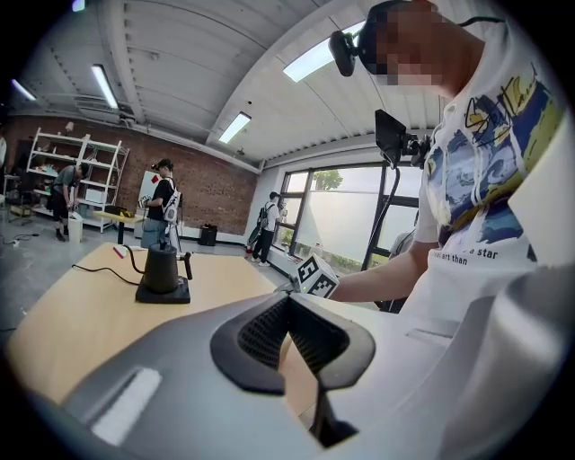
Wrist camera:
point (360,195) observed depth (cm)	220.1
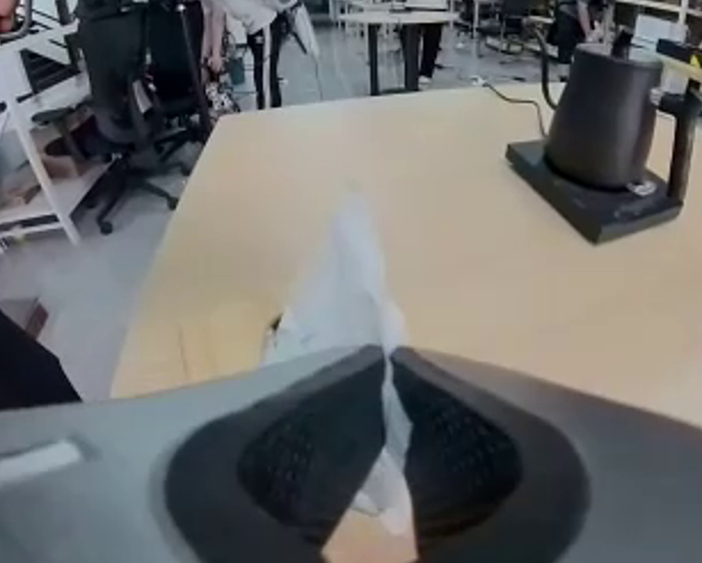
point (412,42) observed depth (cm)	222.9
